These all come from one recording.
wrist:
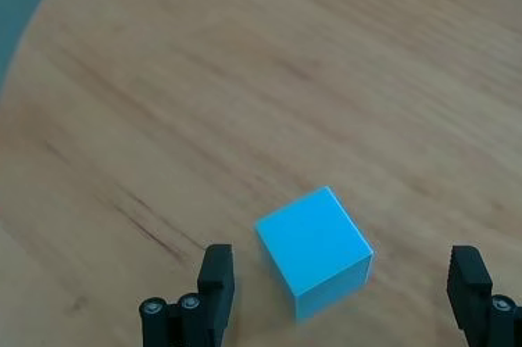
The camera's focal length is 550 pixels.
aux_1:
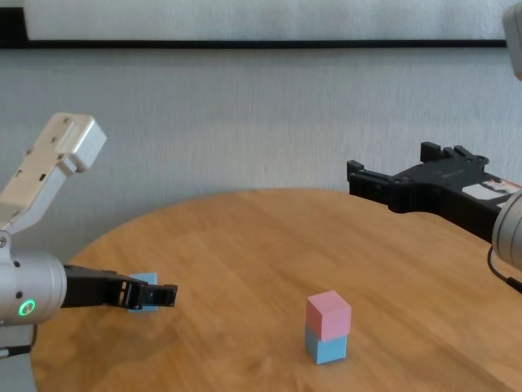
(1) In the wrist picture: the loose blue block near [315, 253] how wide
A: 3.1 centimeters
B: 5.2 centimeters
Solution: A
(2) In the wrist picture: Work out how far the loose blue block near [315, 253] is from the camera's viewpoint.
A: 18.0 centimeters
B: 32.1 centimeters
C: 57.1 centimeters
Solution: A
